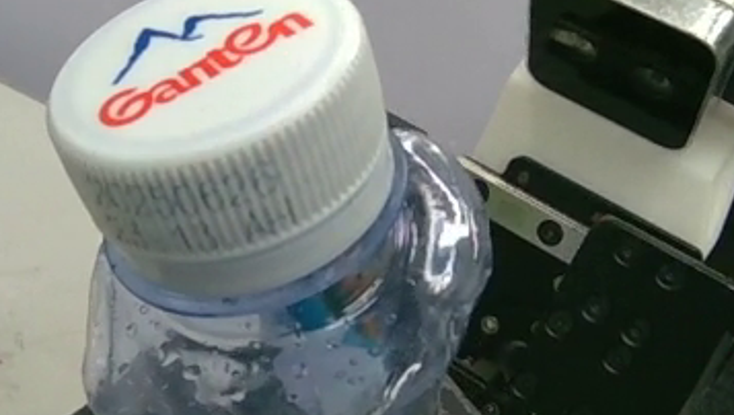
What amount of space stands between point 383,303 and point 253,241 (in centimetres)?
2.0

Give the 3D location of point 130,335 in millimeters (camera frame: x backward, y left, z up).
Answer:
(-93, 25, -14)

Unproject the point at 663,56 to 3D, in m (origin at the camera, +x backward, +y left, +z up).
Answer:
(-0.180, -0.058, 0.030)

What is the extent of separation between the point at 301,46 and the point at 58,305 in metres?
0.545

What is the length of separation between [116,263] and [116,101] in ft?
0.057

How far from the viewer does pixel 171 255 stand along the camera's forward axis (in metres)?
0.084

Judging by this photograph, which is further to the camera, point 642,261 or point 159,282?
point 642,261

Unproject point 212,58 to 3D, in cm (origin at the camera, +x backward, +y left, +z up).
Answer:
(-8.6, 1.5, 1.4)

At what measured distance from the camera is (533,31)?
0.197m

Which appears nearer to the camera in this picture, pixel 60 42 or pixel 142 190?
pixel 142 190

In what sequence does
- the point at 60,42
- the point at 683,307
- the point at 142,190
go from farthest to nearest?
the point at 60,42
the point at 683,307
the point at 142,190

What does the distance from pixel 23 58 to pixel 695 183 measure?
0.700 metres

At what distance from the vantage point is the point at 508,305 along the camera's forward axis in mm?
212

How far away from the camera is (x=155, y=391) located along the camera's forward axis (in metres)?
0.094

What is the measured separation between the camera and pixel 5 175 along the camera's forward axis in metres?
0.653

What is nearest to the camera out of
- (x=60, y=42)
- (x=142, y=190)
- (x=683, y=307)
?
(x=142, y=190)

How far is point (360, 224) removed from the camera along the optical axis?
9.0 centimetres

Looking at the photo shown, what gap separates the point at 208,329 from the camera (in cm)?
9.0

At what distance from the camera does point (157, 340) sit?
0.302ft

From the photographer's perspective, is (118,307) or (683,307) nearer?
(118,307)

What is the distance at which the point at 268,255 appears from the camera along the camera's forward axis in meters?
0.085
